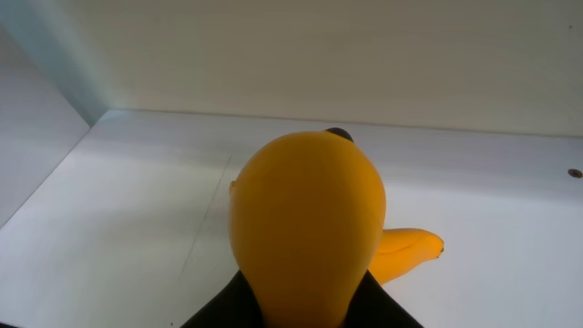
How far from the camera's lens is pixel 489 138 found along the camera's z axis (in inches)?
8.62

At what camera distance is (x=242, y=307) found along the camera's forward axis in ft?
0.215

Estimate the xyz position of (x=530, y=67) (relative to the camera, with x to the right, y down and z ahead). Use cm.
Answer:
(15.4, -6.1, 18.3)

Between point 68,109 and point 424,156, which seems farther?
point 68,109

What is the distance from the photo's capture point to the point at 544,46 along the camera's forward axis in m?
0.173

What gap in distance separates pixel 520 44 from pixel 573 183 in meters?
0.097

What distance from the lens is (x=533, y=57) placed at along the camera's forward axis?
179mm

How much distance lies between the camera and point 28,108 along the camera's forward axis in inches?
9.49

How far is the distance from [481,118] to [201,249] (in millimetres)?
221

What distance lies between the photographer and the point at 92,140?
0.898 ft

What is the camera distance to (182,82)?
24.8cm

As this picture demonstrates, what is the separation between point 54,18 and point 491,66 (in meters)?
0.317

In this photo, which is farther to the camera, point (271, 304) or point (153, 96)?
point (153, 96)

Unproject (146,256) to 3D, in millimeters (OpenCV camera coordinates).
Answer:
(-91, 60, 193)

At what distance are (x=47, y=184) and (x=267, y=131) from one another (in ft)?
0.628

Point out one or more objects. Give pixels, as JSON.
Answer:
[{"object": "orange duck-like plush toy", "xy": [308, 219]}]

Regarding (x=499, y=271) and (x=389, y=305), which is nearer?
(x=389, y=305)

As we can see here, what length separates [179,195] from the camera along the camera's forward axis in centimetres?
22.1
